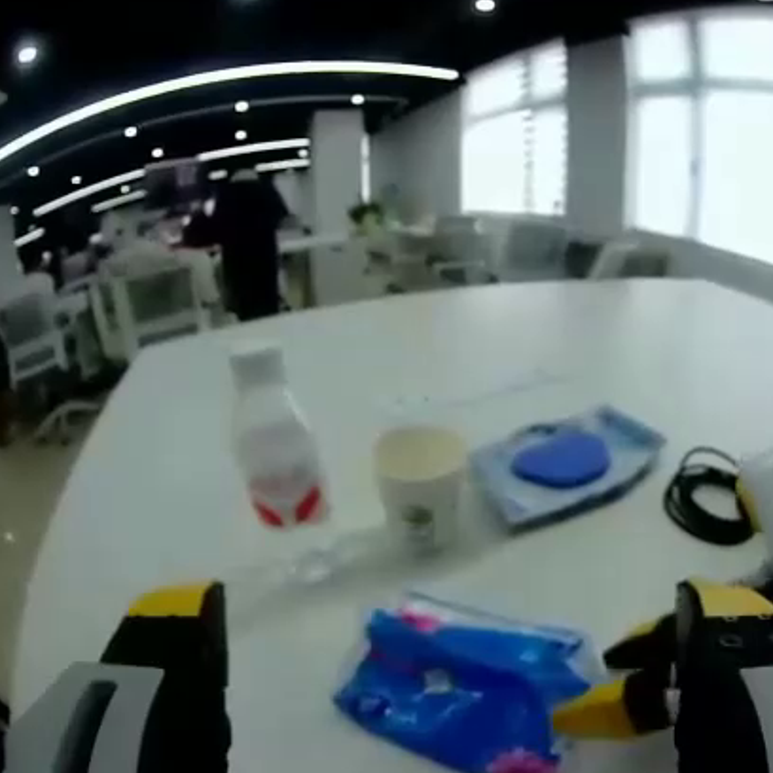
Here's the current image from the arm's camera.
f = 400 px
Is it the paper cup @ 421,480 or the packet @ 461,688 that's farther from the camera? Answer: the paper cup
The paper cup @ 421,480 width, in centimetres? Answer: approximately 5.7 centimetres
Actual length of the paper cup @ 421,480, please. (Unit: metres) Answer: approximately 0.095 metres
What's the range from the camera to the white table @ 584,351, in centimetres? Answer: approximately 67.8 centimetres
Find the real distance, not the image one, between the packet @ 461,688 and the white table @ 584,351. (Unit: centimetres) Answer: approximately 60.7 centimetres
